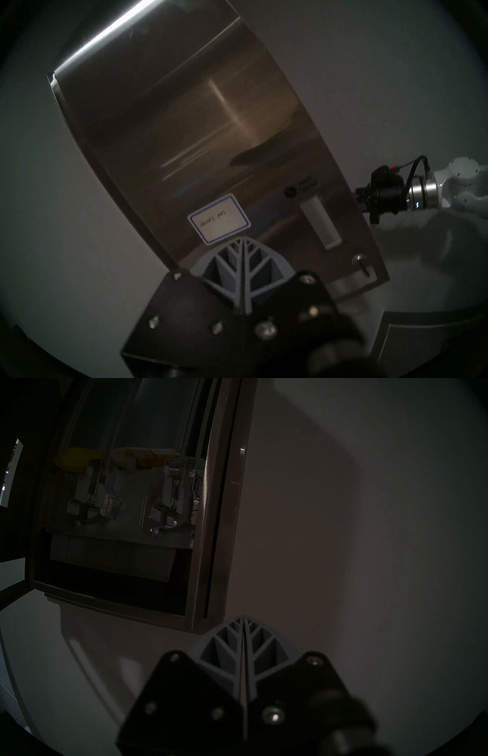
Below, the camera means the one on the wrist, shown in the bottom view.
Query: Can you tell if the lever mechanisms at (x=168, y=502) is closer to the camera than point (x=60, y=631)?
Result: Yep.
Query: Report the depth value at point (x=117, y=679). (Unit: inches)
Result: Its depth is about 11.5 inches.
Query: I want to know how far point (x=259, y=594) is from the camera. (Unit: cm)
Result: Approximately 26.8 centimeters.
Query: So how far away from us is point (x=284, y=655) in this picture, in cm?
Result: Close to 7.9 centimeters.
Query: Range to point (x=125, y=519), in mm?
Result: Point (x=125, y=519) sits about 243 millimeters away.
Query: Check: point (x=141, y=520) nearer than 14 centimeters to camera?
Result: Nope.
